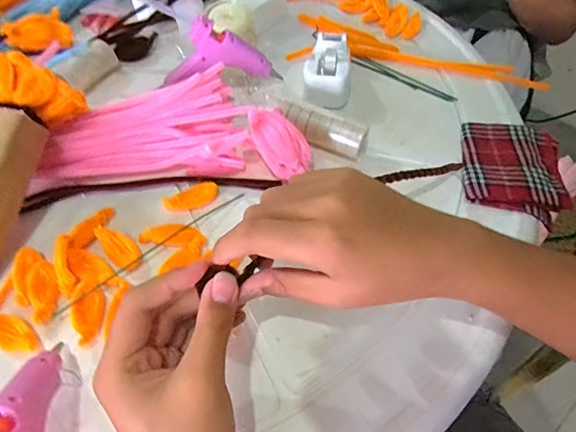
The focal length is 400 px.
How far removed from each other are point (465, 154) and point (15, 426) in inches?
16.98

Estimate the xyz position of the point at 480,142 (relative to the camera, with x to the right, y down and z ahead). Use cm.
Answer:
(20.4, -7.8, 42.9)

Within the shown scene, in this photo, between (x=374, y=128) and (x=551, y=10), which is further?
(x=551, y=10)

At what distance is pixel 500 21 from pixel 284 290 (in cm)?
79.6

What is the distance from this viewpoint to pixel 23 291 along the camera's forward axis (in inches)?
13.57

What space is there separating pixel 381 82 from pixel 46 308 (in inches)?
17.07

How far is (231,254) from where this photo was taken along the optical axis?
0.782 ft

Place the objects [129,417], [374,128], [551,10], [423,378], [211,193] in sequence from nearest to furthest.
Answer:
[129,417]
[423,378]
[211,193]
[374,128]
[551,10]

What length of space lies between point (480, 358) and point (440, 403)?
0.049 meters

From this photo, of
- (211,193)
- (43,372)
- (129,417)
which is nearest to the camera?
(129,417)

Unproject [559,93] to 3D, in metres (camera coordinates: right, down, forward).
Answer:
(0.949, -0.428, 1.414)

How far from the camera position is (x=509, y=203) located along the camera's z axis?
1.262 feet

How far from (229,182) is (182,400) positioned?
24.6cm

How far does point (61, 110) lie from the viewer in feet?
1.228

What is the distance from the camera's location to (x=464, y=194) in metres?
0.395

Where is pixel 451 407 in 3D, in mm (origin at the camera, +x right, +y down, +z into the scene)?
(118, 138, 292)

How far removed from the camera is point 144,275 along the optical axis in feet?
1.200

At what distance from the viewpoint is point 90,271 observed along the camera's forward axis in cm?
35.6

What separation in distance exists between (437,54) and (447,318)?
0.370 meters

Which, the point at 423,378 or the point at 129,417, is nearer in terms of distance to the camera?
the point at 129,417

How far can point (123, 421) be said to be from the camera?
218 mm

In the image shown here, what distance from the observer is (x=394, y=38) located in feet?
1.843
